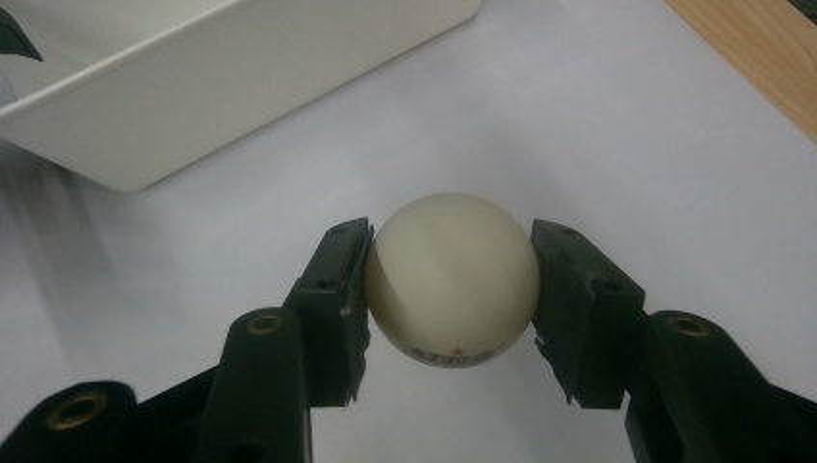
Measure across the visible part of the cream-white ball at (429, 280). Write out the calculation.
Real size ≈ 3.6 cm
Edges: (367, 280), (538, 280)
Size in the image = 538 − 367 = 171 px
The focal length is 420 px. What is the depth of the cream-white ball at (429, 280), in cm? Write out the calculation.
Depth = focal length × real size / size in the image = 420 × 3.6 / 171 = 8.8 cm
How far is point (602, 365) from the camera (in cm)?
7.3
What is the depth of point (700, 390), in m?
0.054
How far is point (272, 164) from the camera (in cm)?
25.9
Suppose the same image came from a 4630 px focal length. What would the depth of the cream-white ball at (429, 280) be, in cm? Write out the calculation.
Depth = focal length × real size / size in the image = 4630 × 3.6 / 171 = 97.5 cm
